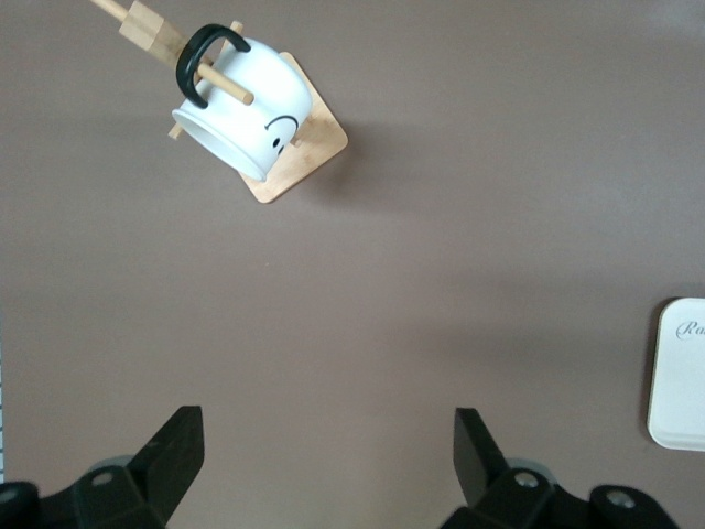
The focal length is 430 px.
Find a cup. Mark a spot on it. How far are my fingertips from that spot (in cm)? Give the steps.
Where the fingertips would meet: pixel (329, 430), depth ≈ 16.4 cm
Cup: pixel (248, 137), depth ≈ 34.4 cm
Forward = object depth − fingertip depth = 34.4 − 16.4 = 18.0 cm
Right of the fingertips ≈ -7.7 cm
Down from the fingertips ≈ -16.9 cm
Total distance = √(forward² + right² + down²) = √(18.0² + (-7.7)² + (-16.9)²) = 25.9 cm
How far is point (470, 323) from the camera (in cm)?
63.3
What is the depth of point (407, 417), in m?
0.657
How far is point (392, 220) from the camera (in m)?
0.629
